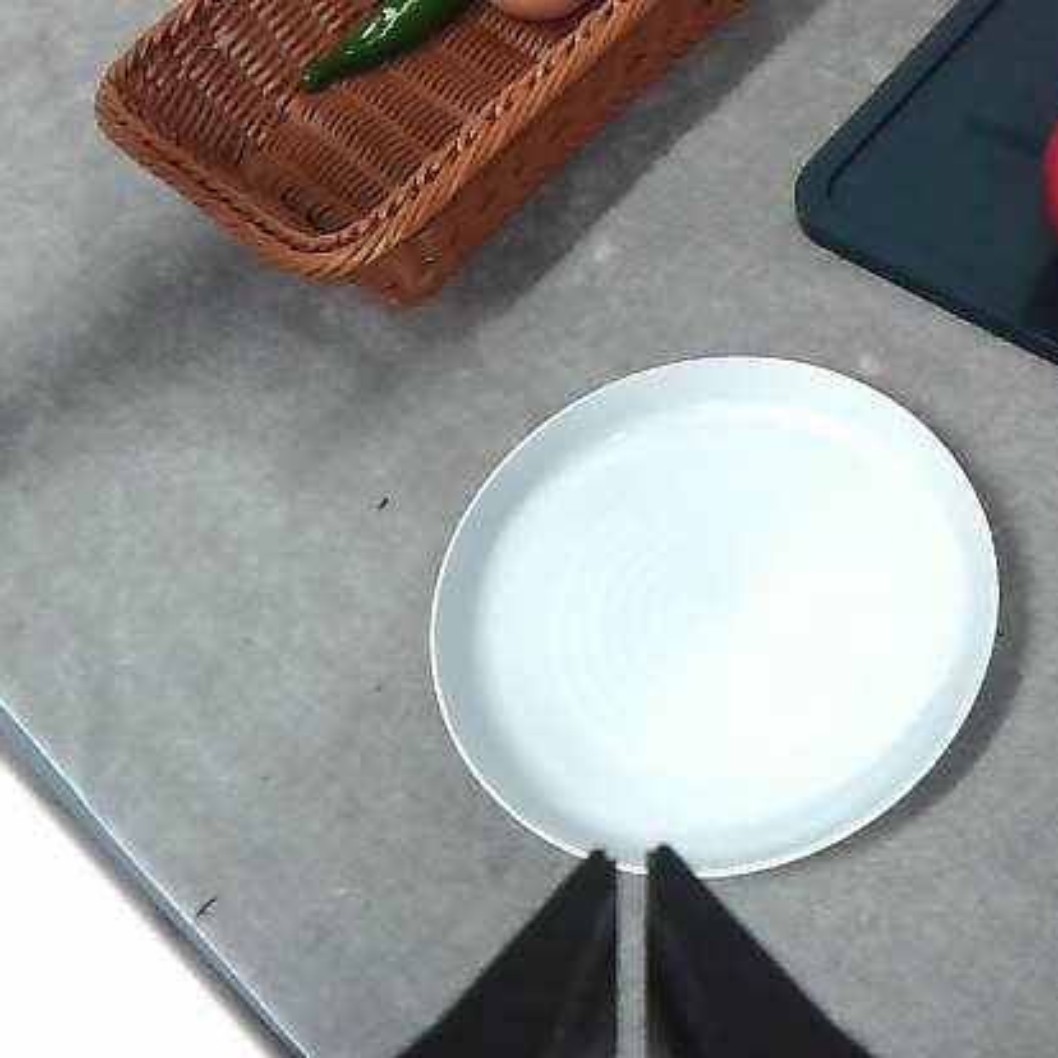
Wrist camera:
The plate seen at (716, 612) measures 18 centimetres across.
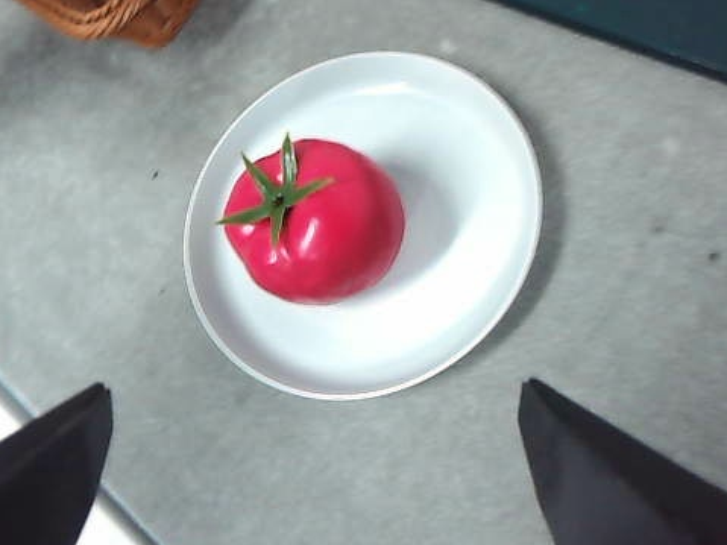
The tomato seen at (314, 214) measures 8 centimetres across.
